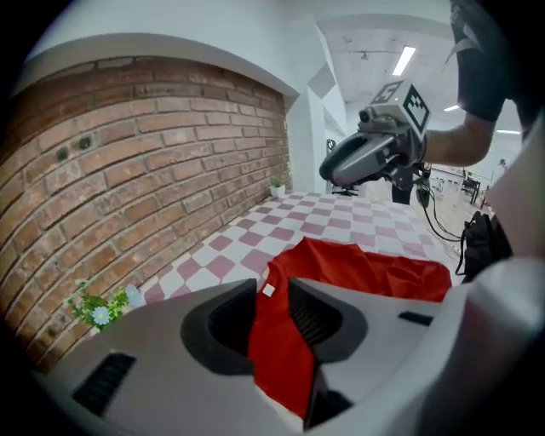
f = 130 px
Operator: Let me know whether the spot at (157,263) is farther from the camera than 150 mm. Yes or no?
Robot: yes
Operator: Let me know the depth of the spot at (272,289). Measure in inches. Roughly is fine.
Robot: 10 in
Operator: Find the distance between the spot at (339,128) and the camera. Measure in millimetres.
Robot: 2451 mm
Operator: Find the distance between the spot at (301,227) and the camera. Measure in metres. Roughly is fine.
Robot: 0.47 m
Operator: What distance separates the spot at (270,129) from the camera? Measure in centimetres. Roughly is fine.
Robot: 70 cm
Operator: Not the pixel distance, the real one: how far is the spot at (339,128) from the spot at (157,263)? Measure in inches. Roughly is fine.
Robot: 143 in
